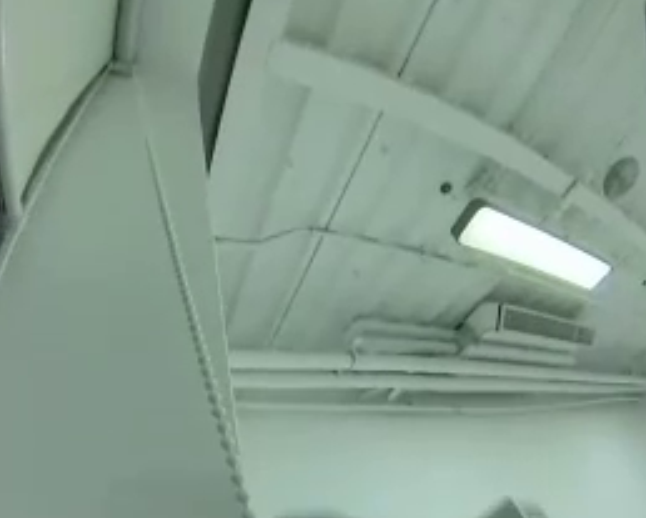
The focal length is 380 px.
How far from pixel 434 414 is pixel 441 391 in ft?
0.551

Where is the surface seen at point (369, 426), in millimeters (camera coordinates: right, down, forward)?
(322, 1055, 2252)

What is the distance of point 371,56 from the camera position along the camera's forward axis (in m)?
1.422

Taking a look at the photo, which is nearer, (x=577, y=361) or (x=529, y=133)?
(x=529, y=133)

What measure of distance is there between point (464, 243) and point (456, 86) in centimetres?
65.6

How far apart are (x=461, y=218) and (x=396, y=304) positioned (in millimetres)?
765

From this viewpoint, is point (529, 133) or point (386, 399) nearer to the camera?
point (529, 133)

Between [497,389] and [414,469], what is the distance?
32.88 inches

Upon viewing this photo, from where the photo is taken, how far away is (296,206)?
1.736m

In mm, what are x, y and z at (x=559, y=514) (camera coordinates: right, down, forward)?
(1761, 1650, 2070)

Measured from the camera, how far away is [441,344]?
2377mm

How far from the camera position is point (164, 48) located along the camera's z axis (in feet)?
2.987

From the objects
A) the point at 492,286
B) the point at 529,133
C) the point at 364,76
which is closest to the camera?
the point at 364,76

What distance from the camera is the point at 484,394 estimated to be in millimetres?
2593

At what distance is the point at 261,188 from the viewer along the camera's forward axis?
64.46 inches

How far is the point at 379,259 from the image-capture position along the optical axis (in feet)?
6.638

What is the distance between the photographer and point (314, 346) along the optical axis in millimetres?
2319

